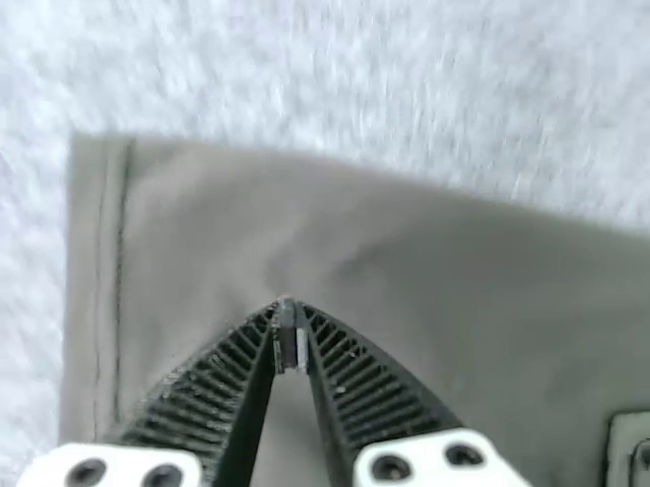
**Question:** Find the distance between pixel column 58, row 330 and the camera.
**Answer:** 16.0cm.

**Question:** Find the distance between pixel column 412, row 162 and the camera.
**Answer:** 17.1cm.

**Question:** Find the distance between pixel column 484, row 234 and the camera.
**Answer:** 17.2cm.

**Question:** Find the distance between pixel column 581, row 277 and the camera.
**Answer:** 17.6cm.

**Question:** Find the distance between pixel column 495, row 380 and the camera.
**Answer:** 17.6cm.

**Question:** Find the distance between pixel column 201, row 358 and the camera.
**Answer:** 10.1cm.

